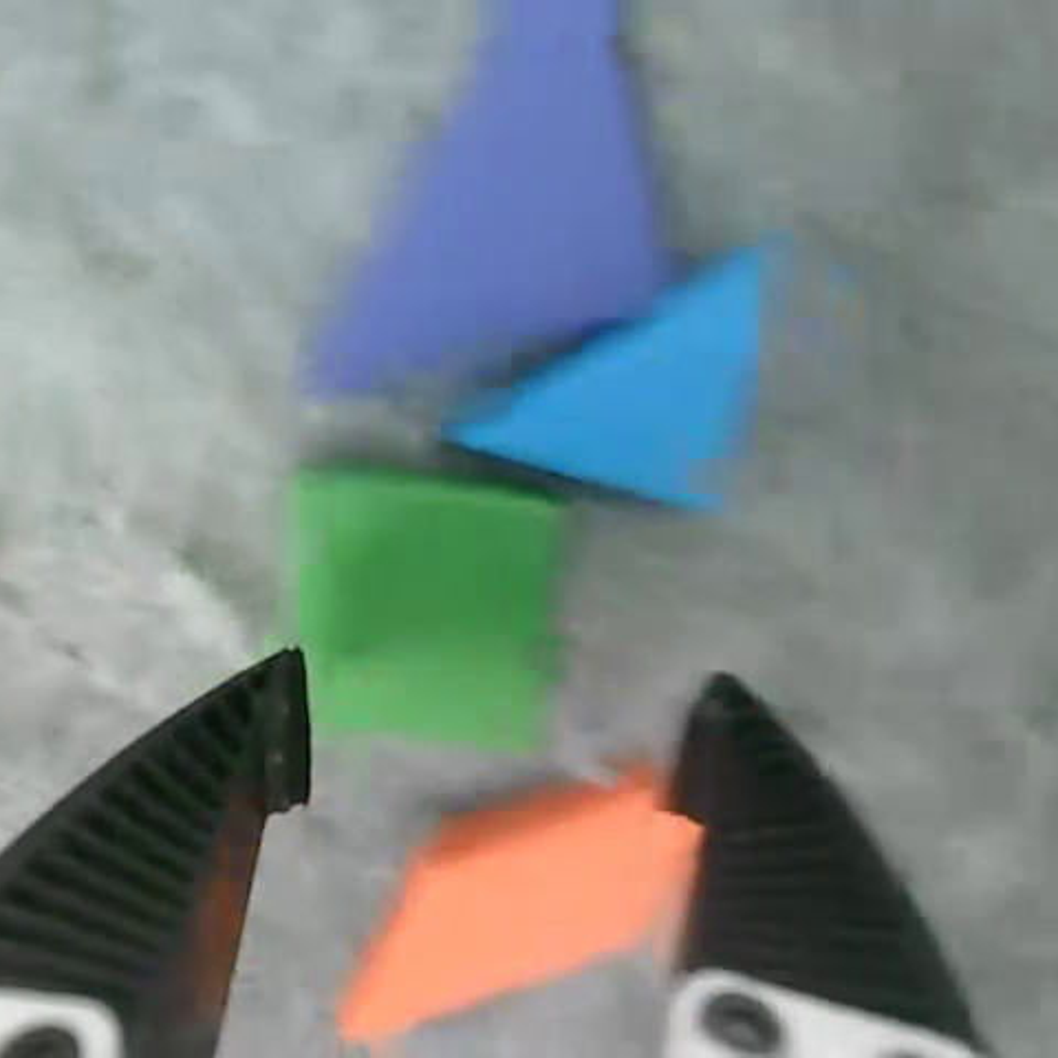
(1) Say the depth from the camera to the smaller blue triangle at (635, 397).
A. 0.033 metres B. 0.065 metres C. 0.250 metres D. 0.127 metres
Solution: D
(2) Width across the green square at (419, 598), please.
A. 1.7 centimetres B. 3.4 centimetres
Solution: B
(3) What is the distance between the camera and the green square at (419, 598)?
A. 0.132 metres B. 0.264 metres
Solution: A
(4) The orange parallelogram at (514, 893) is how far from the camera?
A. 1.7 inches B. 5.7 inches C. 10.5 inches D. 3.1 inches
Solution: B
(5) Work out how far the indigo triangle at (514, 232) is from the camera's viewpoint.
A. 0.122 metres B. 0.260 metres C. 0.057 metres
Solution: A
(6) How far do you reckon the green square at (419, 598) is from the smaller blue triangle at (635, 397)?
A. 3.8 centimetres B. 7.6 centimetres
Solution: A
